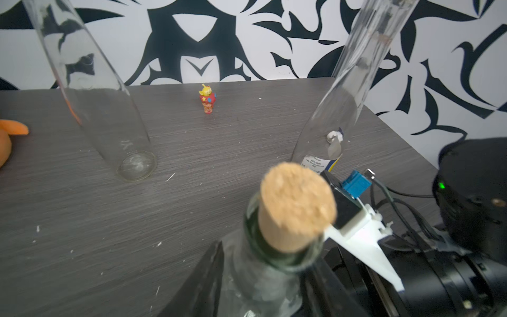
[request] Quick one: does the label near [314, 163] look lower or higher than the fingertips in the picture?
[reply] Higher.
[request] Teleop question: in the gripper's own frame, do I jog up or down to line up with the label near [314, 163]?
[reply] Down.
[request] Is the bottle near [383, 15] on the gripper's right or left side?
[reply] Right.
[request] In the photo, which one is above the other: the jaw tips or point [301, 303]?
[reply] The jaw tips.
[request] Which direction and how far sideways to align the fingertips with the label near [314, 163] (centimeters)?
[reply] Right: 9.1 cm.
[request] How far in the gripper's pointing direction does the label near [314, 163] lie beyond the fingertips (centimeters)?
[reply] 18.6 cm.
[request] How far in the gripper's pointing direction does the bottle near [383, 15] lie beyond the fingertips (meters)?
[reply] 0.150 m.
